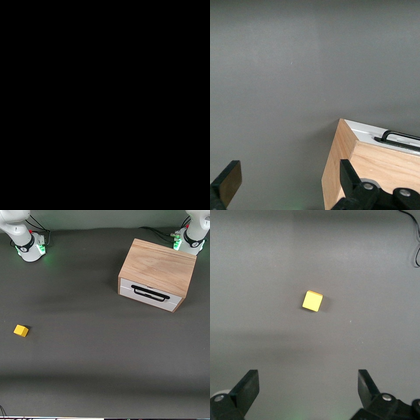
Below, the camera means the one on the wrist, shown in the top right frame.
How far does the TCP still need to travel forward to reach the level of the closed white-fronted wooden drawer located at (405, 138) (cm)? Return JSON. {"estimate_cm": 30.3}
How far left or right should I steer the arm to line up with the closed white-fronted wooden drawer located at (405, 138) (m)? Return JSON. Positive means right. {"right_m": 0.299}
